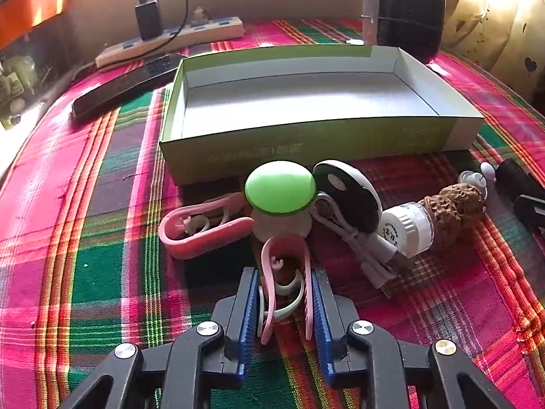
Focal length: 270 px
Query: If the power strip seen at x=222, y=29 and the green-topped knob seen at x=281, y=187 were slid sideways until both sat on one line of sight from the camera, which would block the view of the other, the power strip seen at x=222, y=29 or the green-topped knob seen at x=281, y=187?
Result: the green-topped knob
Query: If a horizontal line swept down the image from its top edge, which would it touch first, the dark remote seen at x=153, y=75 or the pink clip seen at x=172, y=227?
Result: the dark remote
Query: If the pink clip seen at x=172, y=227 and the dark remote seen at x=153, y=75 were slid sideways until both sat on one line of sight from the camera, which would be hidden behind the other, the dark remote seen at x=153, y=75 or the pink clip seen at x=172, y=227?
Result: the dark remote
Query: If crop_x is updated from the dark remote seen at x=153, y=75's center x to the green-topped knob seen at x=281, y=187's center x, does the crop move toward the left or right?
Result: right
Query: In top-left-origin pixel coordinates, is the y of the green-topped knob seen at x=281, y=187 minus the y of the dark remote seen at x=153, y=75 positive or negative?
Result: positive
